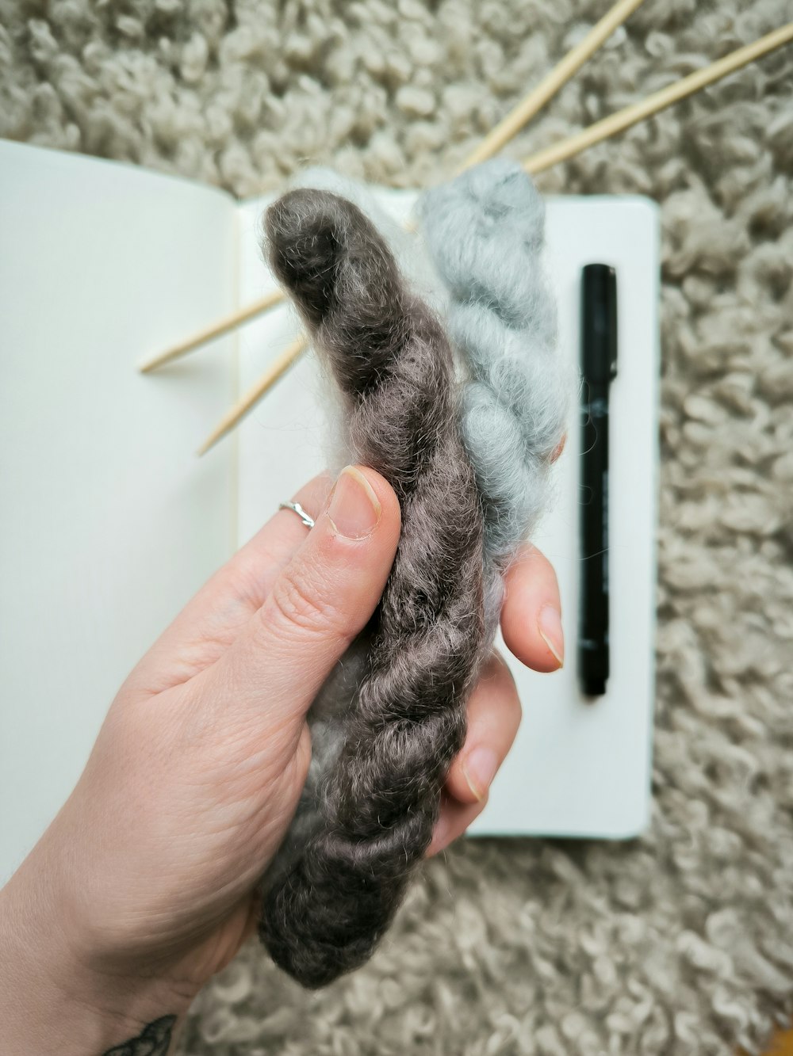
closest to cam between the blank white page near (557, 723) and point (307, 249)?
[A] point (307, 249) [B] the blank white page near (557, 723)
A
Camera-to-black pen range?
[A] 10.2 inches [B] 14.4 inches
B
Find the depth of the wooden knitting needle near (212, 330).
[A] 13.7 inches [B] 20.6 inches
A
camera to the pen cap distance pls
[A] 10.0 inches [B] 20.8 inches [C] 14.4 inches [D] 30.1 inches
C
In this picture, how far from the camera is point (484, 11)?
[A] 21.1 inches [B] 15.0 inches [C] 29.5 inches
B
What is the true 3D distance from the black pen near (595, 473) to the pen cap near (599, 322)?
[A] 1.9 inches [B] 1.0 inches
A
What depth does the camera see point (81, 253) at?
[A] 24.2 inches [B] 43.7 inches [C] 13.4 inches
C
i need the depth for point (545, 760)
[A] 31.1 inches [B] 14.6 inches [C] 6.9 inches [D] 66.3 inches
B
